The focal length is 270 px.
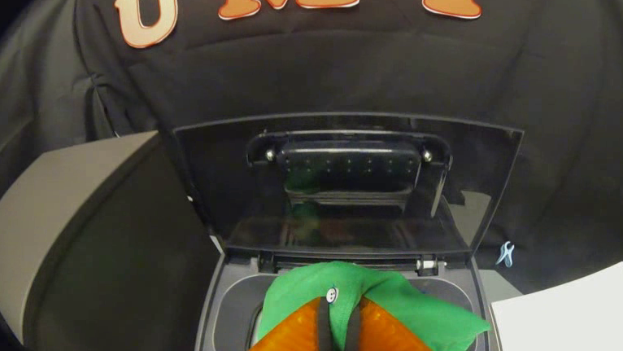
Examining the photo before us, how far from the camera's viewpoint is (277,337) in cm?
9.2

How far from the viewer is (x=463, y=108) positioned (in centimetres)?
66.1

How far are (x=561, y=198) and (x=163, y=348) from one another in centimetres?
118.7

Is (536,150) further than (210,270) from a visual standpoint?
Yes

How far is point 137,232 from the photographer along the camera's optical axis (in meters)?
0.243

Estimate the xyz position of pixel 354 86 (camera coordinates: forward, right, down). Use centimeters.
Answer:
(69.0, 11.1, -28.1)

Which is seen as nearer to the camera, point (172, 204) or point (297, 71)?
point (172, 204)

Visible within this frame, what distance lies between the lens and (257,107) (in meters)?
0.788

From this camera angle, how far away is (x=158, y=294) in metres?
0.251

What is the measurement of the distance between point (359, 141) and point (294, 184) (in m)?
0.092

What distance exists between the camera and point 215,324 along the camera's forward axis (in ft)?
0.849

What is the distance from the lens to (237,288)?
0.299m

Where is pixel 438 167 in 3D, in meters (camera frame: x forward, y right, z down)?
(0.252, 0.130, -0.011)

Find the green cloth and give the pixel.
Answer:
(382, 296)

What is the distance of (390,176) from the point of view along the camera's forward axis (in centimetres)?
26.8

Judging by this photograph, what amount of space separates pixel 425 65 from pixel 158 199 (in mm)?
691

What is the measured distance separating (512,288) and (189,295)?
1333mm

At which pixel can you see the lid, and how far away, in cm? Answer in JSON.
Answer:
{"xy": [346, 183], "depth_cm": 28.3}

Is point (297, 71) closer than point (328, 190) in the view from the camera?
No

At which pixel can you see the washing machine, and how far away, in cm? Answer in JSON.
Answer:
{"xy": [220, 313], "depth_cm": 27.0}
